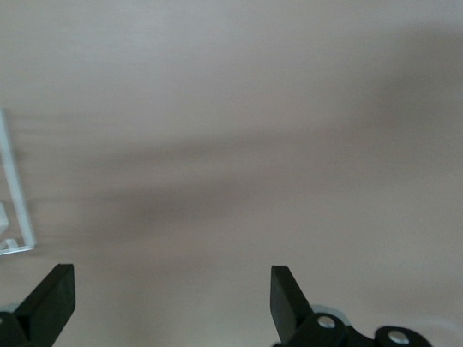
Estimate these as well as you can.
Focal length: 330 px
I want to know the distance between the gripper fingertips and the rack seen at (9, 184).
(A) 220 mm
(B) 55 mm
(C) 439 mm
(D) 110 mm
(C)

